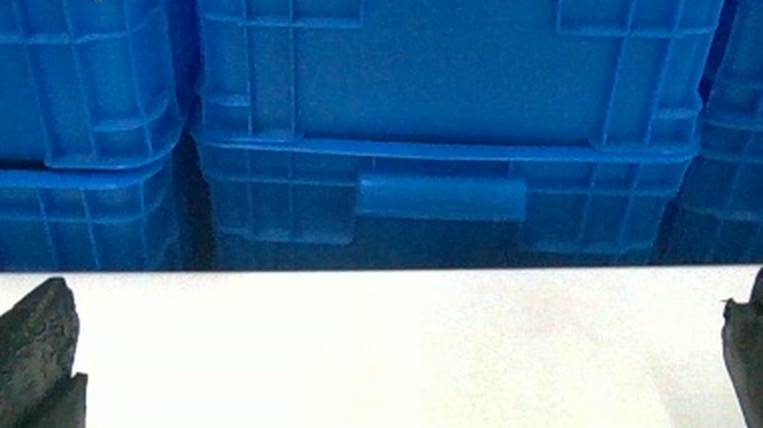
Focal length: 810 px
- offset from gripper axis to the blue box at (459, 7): 0.060 m right, 0.111 m down
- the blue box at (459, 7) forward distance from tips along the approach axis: 0.338 m
